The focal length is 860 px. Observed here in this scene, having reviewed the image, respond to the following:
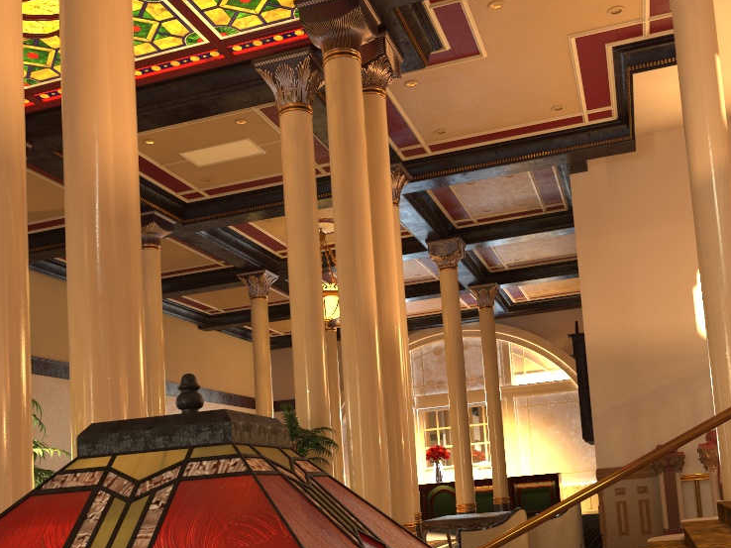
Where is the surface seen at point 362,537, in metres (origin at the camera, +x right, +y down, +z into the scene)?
(0.00, 0.14, 0.44)

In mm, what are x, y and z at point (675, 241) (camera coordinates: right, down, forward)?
(4596, -471, 12934)

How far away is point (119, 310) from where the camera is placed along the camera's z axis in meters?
4.06

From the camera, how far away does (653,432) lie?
40.6ft

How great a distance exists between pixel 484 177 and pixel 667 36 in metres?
3.77

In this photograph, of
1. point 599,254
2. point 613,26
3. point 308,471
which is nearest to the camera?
point 308,471

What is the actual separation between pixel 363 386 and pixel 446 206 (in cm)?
838

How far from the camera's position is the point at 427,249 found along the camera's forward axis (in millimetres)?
17076

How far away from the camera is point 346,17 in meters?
8.44

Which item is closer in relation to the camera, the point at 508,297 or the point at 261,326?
the point at 261,326

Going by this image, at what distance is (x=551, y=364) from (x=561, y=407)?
1266mm

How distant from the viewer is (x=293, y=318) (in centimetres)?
899

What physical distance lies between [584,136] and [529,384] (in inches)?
489

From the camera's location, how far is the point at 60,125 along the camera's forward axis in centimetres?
1092

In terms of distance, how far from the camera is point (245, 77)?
10.2m

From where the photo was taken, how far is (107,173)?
166 inches

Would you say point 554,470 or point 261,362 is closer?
point 261,362

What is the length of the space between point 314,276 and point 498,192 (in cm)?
685

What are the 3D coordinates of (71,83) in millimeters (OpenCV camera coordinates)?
(-1416, -892, 4333)

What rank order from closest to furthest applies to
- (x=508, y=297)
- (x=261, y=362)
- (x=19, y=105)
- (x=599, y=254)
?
(x=19, y=105) → (x=599, y=254) → (x=261, y=362) → (x=508, y=297)

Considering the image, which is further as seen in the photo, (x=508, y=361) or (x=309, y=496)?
(x=508, y=361)

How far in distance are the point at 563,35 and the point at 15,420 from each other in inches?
333

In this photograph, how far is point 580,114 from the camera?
12237mm
